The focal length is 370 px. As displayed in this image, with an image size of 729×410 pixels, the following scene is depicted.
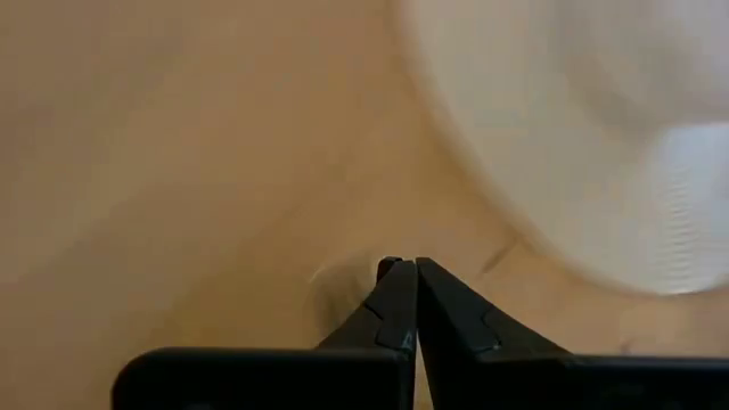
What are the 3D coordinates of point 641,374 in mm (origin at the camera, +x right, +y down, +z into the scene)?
(26, 16, 34)

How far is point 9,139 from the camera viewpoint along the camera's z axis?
0.127 m

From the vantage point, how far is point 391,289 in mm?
80

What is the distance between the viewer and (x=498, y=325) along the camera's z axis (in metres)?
0.067

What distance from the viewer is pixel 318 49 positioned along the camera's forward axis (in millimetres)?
179

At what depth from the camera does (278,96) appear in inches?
6.63

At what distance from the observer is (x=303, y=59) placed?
176mm

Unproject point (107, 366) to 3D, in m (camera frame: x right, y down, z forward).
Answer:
(-0.091, 0.055, 0.127)

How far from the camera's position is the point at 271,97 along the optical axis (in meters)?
0.167

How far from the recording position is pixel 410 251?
180mm

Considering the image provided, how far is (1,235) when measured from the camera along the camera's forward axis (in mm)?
122
